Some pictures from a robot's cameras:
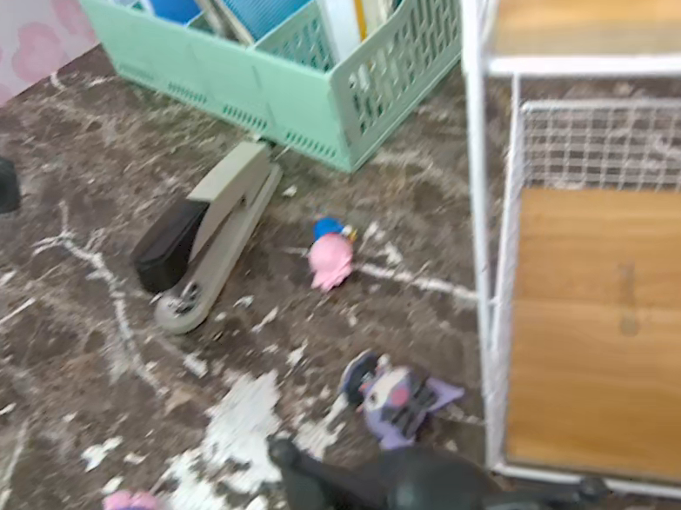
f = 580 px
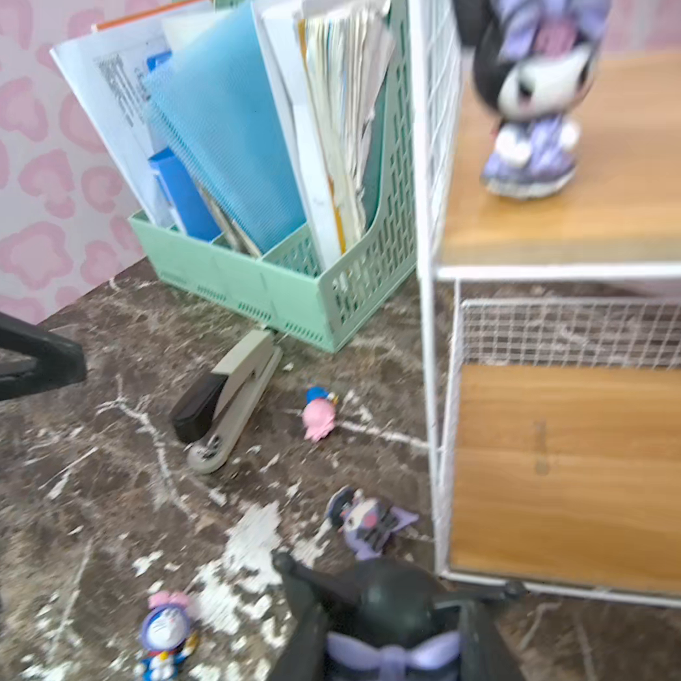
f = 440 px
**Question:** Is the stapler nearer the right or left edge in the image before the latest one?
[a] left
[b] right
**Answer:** [a]

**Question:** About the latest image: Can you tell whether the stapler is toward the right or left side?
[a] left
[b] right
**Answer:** [a]

